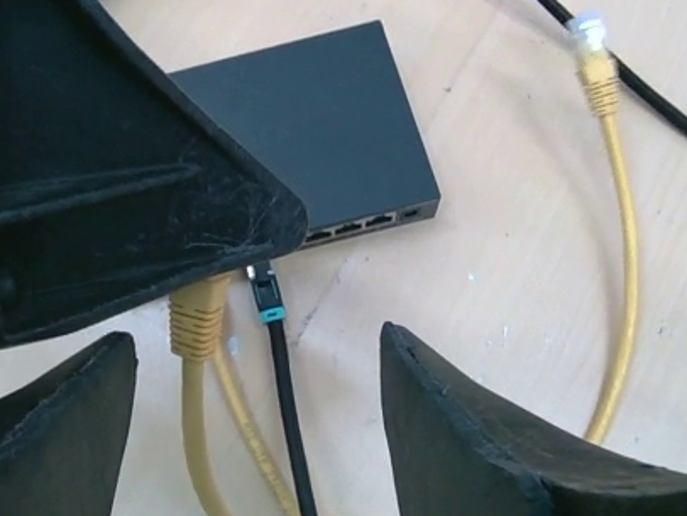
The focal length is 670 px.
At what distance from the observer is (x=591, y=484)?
65mm

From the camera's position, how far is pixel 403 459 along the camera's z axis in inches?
4.83

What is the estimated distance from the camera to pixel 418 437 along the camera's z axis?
0.356 ft

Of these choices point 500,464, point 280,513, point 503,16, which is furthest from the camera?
point 503,16

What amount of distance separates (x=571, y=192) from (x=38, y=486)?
0.951 feet

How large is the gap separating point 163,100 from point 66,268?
1.52 inches

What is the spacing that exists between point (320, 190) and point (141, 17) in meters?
0.158

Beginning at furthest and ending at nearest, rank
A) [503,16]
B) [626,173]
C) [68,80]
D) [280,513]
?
1. [503,16]
2. [626,173]
3. [280,513]
4. [68,80]

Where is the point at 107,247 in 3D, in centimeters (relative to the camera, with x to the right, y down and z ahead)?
(-4.8, -0.2, 13.3)

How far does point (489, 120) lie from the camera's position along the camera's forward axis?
340mm

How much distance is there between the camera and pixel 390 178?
0.304 m

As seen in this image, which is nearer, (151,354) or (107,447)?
(107,447)

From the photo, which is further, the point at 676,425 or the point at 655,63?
the point at 655,63

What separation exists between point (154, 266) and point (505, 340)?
7.93 inches

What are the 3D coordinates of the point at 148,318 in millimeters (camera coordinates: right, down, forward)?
(-92, 29, 309)

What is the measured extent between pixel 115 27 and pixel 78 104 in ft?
0.053

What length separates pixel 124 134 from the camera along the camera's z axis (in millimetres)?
130

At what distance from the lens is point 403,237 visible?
32.1 centimetres

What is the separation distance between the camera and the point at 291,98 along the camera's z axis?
12.52 inches

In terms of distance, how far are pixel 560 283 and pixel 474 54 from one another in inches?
4.99

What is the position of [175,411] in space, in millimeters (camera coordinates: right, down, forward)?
(-76, 69, 294)

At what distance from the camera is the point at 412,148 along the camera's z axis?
0.309 meters

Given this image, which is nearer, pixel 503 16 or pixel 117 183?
pixel 117 183
